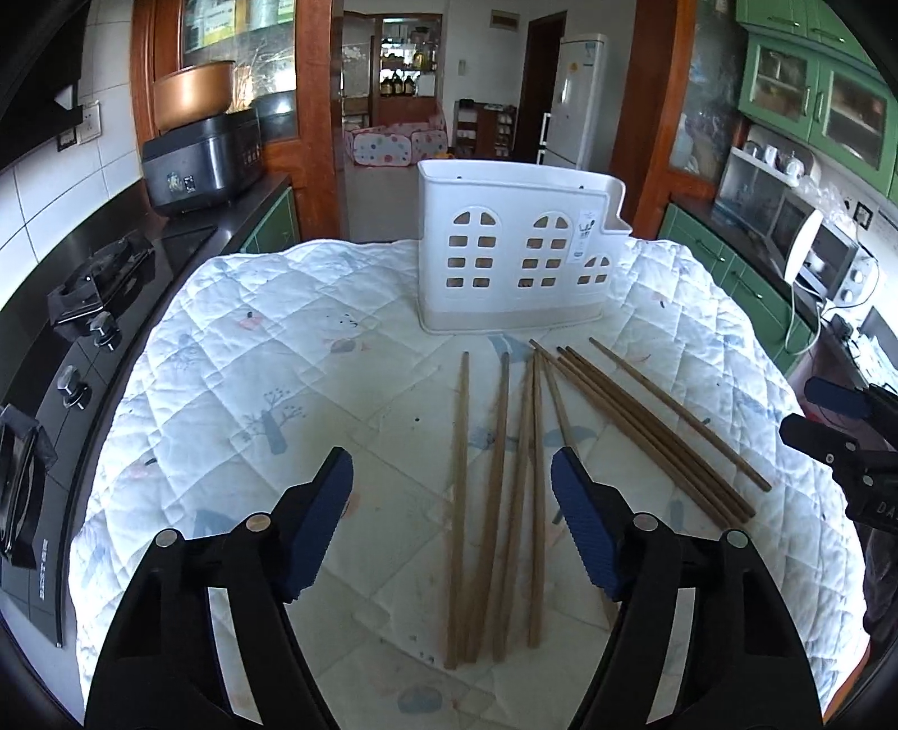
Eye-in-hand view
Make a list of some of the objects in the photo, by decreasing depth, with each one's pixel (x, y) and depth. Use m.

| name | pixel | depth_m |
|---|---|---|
| white refrigerator | [567, 137] | 1.658 |
| green kitchen cabinet | [276, 232] | 0.737 |
| wooden chopstick | [591, 392] | 0.269 |
| white plastic basket | [504, 246] | 0.259 |
| wooden chopstick | [689, 460] | 0.225 |
| wooden chopstick | [537, 580] | 0.170 |
| wooden chopstick | [610, 609] | 0.154 |
| wooden chopstick | [475, 620] | 0.153 |

